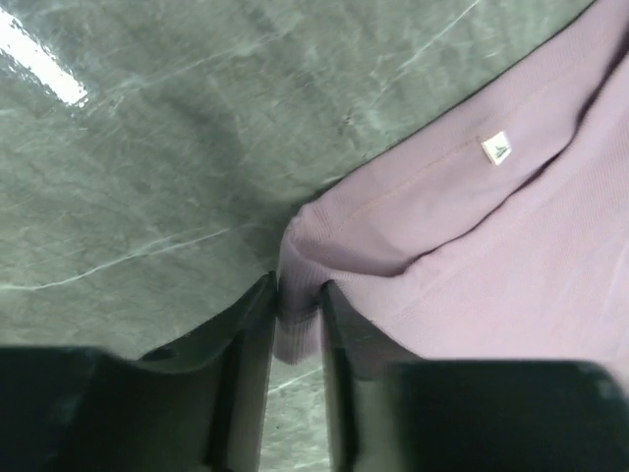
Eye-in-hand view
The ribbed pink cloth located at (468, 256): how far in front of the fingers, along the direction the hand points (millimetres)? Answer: 60 mm.
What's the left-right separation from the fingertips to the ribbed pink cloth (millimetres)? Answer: 99 mm right.
